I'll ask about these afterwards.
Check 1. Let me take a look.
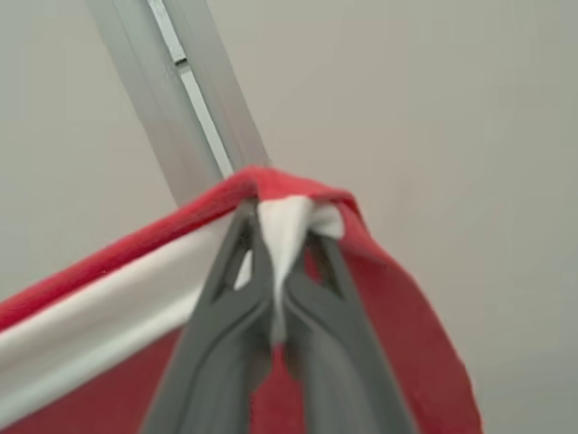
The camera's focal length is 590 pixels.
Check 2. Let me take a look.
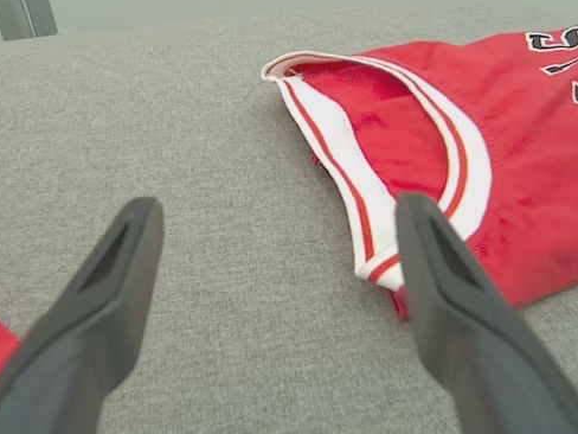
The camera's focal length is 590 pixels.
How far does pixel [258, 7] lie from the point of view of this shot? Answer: ~31.2 in
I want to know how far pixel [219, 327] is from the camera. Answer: ~8.9 in
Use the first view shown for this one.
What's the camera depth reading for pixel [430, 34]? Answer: ~14.6 in
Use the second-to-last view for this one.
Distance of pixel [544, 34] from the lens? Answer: ~14.0 in
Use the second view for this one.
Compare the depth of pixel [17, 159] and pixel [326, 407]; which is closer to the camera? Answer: pixel [326, 407]
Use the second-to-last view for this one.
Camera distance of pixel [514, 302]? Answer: ~16.0 in
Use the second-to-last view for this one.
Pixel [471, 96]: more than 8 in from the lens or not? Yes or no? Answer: yes
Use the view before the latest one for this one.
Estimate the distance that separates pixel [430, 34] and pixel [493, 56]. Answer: ~1.6 in
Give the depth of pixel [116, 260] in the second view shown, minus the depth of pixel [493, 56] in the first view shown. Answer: -10.9 in
